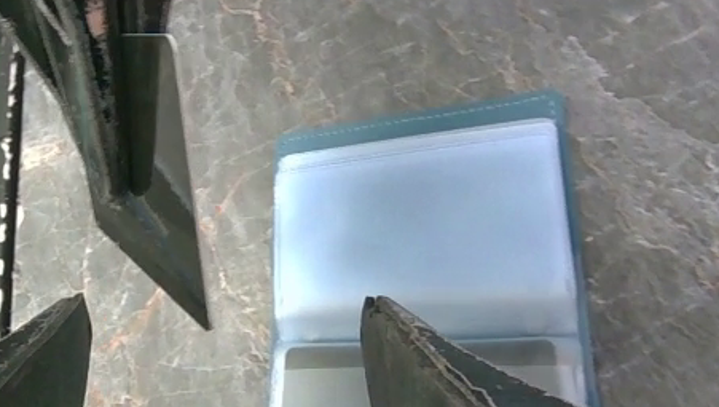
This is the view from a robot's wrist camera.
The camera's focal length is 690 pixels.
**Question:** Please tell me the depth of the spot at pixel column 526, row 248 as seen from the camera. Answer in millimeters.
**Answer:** 225 millimeters

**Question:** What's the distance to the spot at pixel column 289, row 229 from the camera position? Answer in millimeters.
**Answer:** 248 millimeters

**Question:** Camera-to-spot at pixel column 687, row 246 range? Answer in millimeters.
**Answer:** 226 millimeters

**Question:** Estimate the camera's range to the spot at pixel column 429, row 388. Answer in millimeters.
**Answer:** 95 millimeters

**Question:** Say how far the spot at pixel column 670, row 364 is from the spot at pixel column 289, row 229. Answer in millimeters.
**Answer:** 124 millimeters

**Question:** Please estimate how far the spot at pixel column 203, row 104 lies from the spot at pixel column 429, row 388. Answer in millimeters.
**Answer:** 226 millimeters

